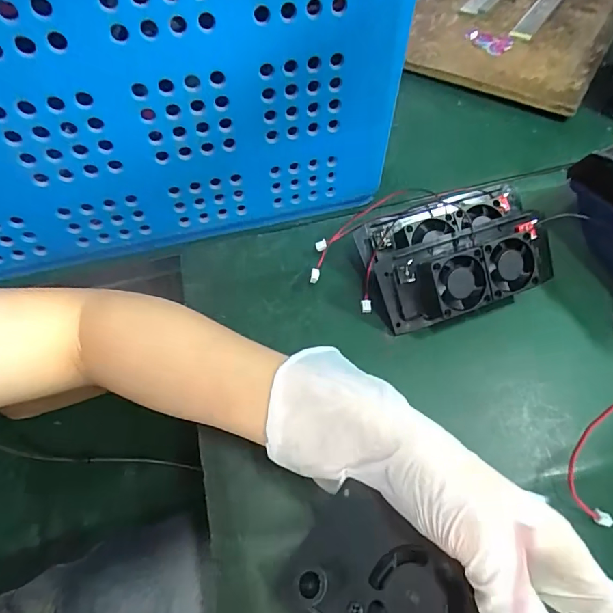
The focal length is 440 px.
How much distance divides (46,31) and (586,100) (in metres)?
0.493

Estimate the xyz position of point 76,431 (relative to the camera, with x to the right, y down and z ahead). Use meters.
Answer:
(-0.548, 0.301, 1.055)

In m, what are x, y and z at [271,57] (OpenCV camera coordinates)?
(-0.020, -0.144, 0.260)

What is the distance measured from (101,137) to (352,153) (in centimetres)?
17.0

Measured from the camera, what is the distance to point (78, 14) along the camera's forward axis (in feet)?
0.729

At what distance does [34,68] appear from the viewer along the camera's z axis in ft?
0.774

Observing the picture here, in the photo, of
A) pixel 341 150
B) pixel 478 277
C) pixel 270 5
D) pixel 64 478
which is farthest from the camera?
pixel 64 478

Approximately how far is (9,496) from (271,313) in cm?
96.1

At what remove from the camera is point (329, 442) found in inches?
7.54

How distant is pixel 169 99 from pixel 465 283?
21.8cm

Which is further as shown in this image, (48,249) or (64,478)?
(64,478)

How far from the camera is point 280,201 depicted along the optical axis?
0.357 metres

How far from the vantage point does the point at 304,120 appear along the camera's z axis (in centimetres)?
30.3

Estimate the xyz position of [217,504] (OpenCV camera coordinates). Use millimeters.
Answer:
(-50, 113, 245)

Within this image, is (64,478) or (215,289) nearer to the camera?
(215,289)

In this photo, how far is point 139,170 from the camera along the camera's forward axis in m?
0.298

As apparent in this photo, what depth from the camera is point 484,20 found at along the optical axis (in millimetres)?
549

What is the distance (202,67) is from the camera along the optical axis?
256mm

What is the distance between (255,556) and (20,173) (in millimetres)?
263

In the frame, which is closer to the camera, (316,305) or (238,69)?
(238,69)

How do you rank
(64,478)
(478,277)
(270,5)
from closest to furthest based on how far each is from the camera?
(270,5)
(478,277)
(64,478)

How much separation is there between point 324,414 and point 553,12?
644 mm

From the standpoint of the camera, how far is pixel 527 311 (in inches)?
12.34
